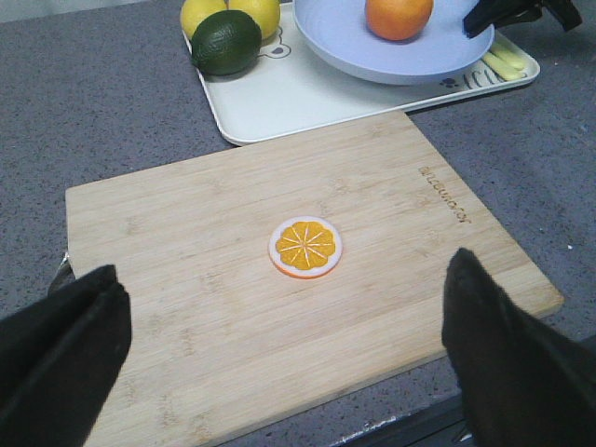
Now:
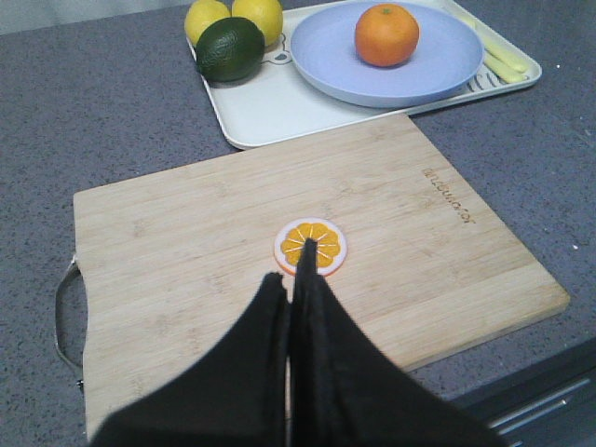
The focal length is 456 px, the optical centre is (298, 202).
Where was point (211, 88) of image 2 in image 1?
[207, 81]
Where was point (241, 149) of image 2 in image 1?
[237, 145]
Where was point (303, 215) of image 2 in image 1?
[298, 213]
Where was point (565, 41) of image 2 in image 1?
[564, 38]
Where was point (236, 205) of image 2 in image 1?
[230, 202]
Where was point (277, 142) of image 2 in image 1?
[272, 138]
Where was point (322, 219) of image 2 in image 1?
[318, 217]
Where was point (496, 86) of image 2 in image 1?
[494, 83]
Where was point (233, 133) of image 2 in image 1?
[228, 128]
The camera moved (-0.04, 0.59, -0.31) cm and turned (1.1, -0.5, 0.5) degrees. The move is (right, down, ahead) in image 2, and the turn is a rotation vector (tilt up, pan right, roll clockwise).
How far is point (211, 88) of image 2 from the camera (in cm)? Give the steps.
Match in image 1: (207, 81)
Lens distortion: small
Corrected for the turn = (207, 81) rotated by (-1.1, 0.5, -0.5) degrees = (211, 91)
Shift in y = 91 - 88 = 3 px, too small to triangulate
Depth by eye ~ 53.3 cm
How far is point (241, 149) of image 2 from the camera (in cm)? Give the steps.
Match in image 1: (237, 145)
Lens distortion: small
Corrected for the turn = (237, 145) rotated by (-1.1, 0.5, -0.5) degrees = (241, 154)
Shift in y = 154 - 149 = 5 px, too small to triangulate
Depth by eye ~ 46.3 cm
